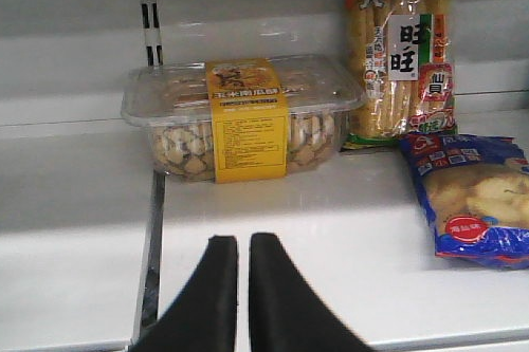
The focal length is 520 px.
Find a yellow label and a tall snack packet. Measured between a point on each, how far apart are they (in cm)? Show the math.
Yellow label: at (251, 114), depth ≈ 48.8 cm
Tall snack packet: at (399, 6), depth ≈ 56.6 cm
Offset across the image ≈ 20.1 cm
Depth offset = 56.6 - 48.8 = 7.8 cm
Distance = sqrt(offset across the image^2 + depth offset^2) = sqrt(20.1^2 + 7.8^2) = 21.6 cm
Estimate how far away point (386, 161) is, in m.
0.568
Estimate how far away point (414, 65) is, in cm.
57.2
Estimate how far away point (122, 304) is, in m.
0.400
